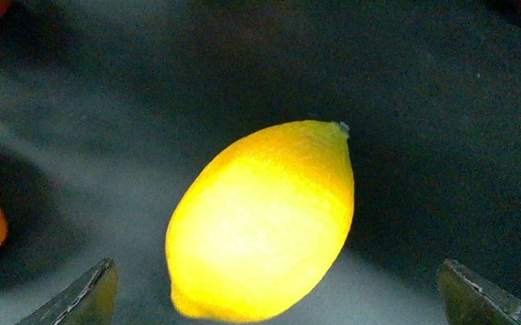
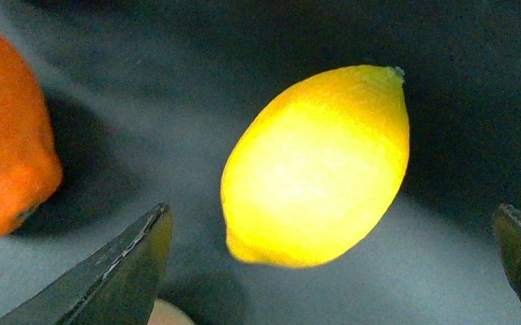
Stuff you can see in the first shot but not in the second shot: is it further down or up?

Up.

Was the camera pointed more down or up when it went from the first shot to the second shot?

Down.

